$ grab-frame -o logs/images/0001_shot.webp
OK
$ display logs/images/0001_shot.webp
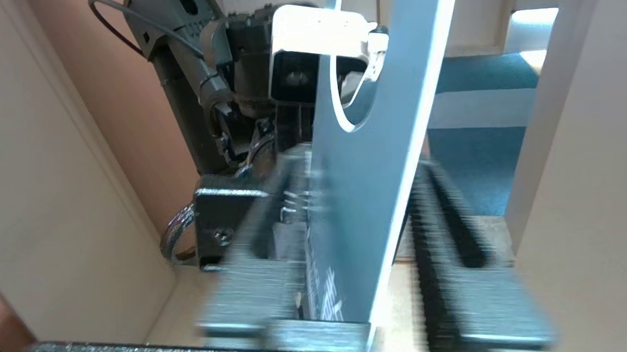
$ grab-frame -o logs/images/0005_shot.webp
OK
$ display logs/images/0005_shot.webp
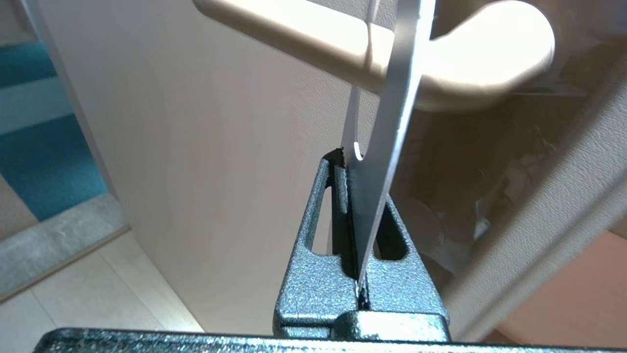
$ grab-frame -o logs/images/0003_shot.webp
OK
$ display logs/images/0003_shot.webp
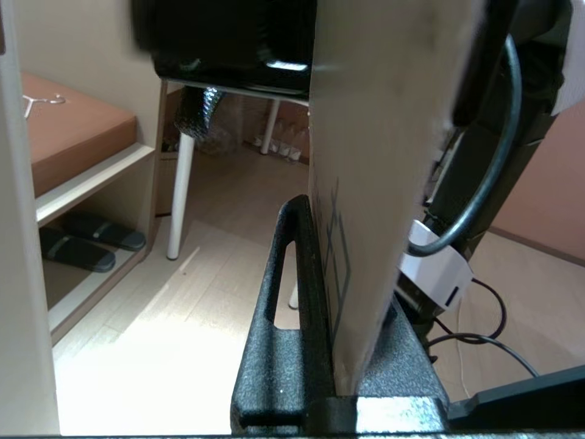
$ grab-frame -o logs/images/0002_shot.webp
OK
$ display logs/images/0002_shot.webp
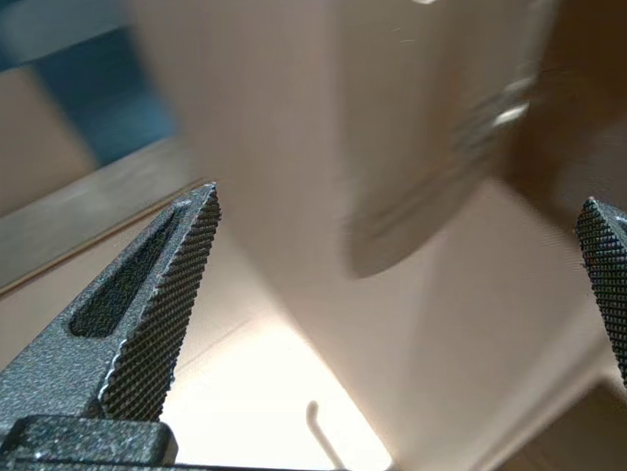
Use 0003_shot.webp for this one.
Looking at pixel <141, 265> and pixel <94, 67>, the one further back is pixel <141, 265>.
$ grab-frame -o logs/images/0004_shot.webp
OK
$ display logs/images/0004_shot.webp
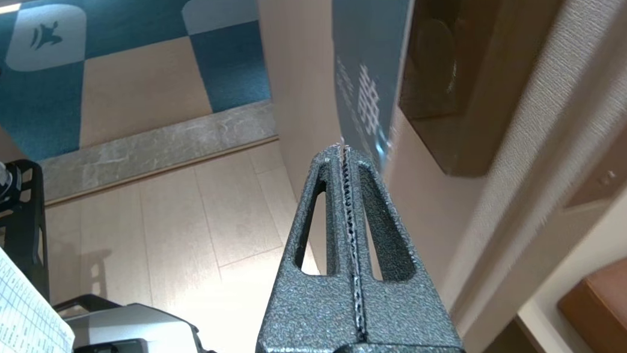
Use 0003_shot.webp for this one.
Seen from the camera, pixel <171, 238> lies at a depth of 135.6 cm.
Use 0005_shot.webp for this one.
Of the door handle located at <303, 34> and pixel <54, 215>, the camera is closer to the door handle located at <303, 34>.
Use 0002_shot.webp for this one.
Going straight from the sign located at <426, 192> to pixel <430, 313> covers 13.3 cm.
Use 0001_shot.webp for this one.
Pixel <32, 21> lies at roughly 80.9 cm from the camera.
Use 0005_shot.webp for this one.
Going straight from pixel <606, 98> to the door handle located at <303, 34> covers 10.8 cm.
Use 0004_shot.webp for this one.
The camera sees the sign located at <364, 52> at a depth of 15.1 cm.
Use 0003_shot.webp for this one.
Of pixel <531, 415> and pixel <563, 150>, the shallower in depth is pixel <531, 415>.
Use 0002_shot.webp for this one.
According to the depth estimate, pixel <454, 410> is 46.2 cm from the camera.
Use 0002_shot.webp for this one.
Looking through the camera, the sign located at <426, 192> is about 30.5 cm away.
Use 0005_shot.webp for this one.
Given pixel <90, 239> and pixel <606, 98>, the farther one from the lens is pixel <90, 239>.
